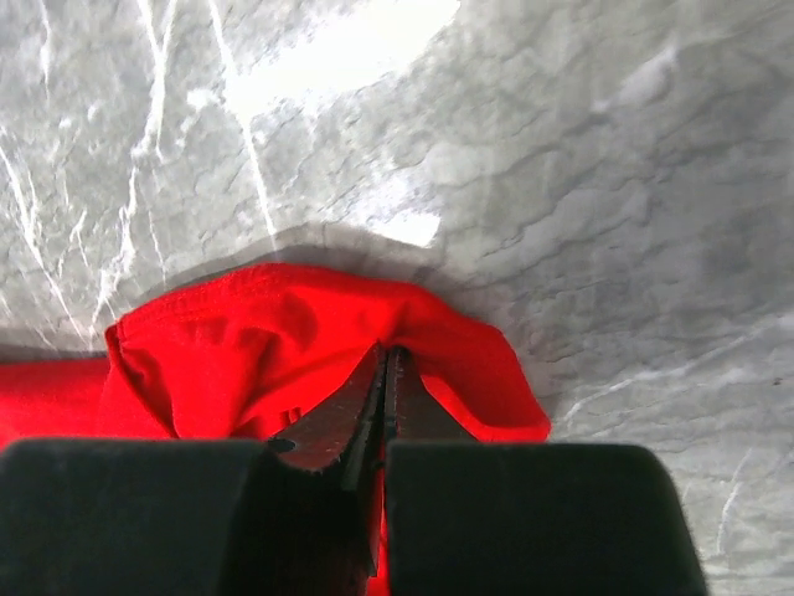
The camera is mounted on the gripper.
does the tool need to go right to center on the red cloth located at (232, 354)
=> no
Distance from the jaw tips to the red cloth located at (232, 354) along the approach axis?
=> The approach-axis offset between the TCP and the red cloth located at (232, 354) is 9 millimetres.
